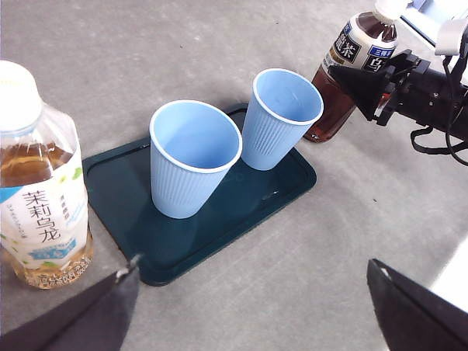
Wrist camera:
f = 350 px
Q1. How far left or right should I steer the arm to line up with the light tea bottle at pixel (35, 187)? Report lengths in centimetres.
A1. Around 12.0cm left.

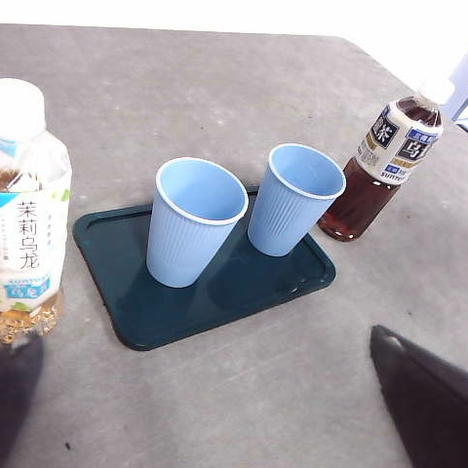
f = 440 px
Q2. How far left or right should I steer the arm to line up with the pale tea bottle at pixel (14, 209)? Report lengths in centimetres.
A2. Around 11.1cm left.

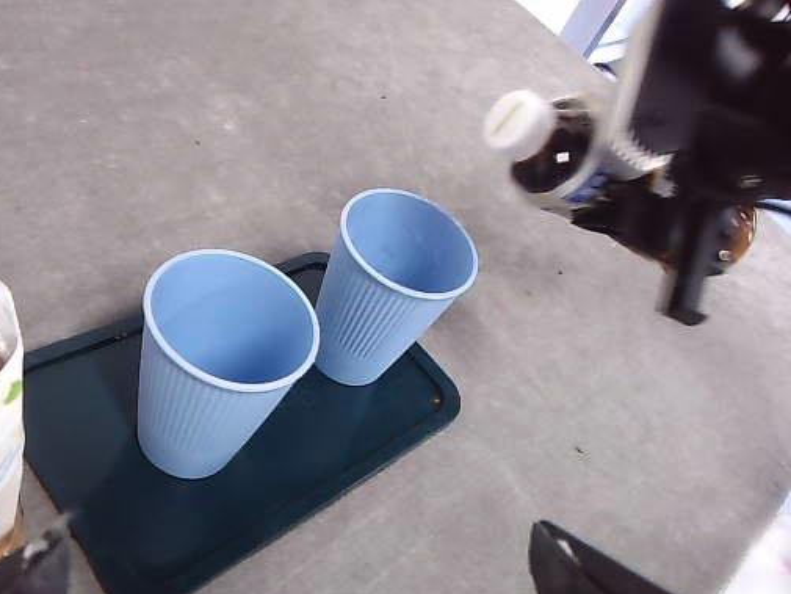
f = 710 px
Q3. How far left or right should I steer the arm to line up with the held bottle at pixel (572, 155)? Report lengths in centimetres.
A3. Around 14.3cm right.

